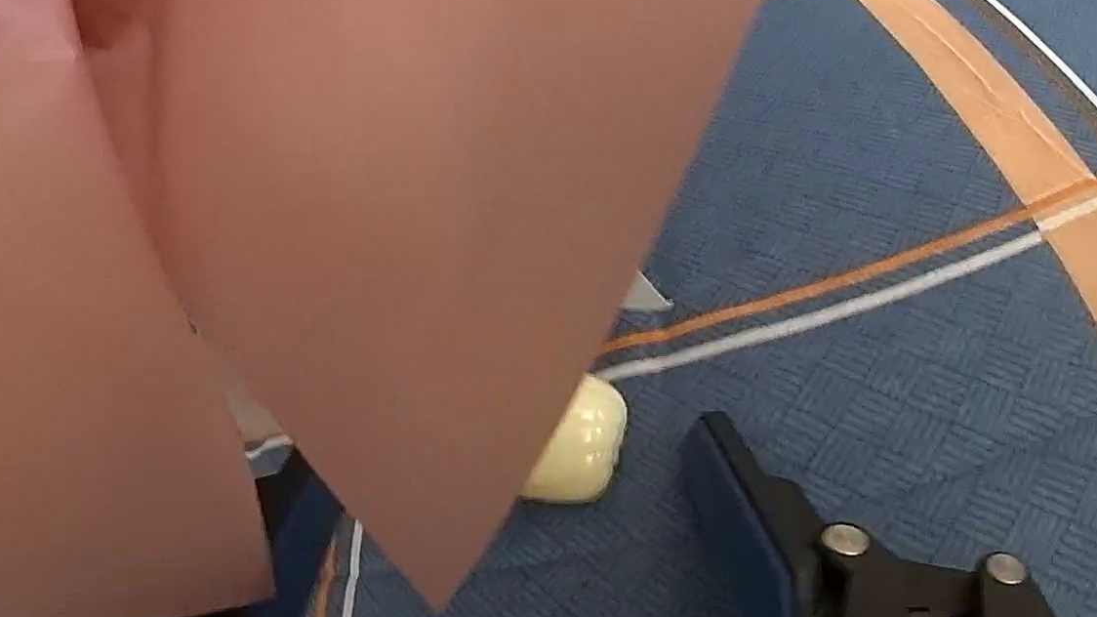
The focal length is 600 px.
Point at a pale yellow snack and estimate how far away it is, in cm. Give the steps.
Location: (578, 445)
Edges: (555, 504), (617, 392)
Size in the image = sqrt((617 - 555)^2 + (504 - 392)^2) = 128 px
True size ≈ 3.0 cm
Distance = focal length * true size / size in the image = 600 * 3.0 / 128 = 14.1 cm
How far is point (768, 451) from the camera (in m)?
0.12
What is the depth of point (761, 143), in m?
0.18
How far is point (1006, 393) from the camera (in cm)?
9.4
